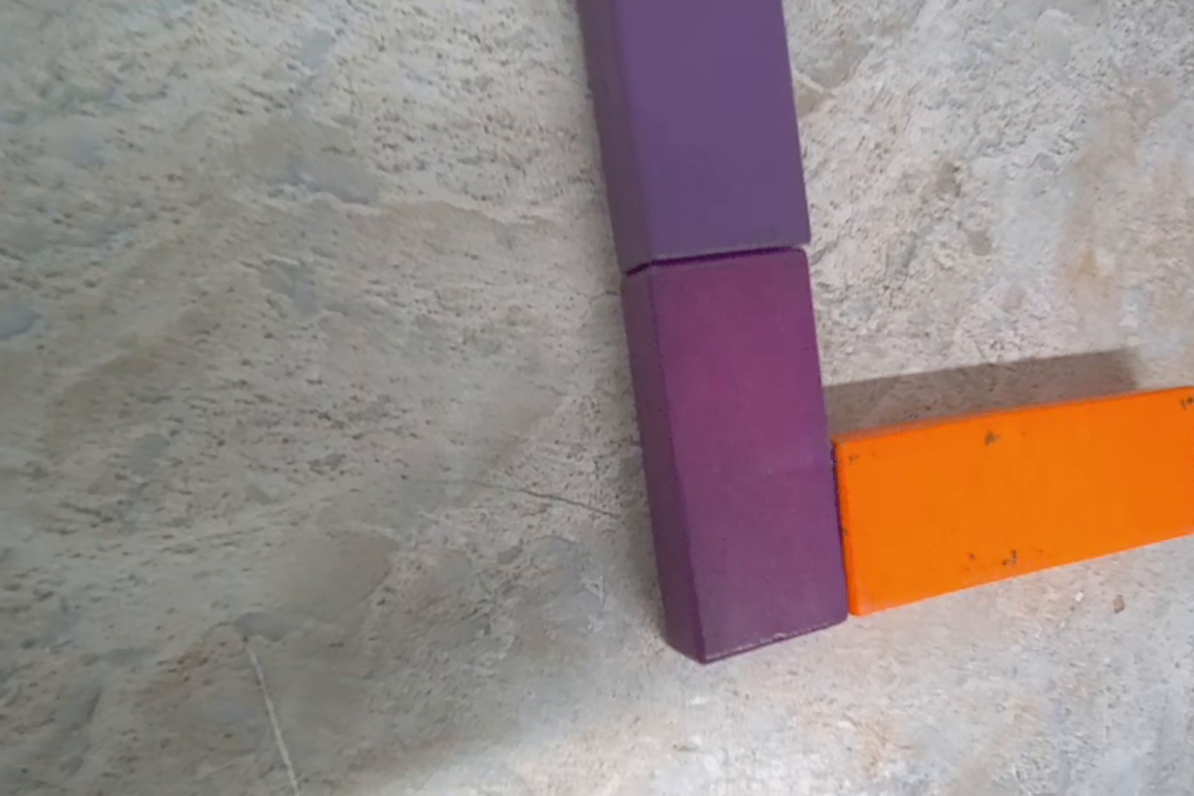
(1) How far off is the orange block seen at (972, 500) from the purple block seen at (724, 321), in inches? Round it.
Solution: approximately 2 in
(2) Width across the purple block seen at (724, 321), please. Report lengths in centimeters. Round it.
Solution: approximately 3 cm
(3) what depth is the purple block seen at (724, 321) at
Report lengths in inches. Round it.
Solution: approximately 5 in
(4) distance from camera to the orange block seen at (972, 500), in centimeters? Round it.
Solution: approximately 16 cm
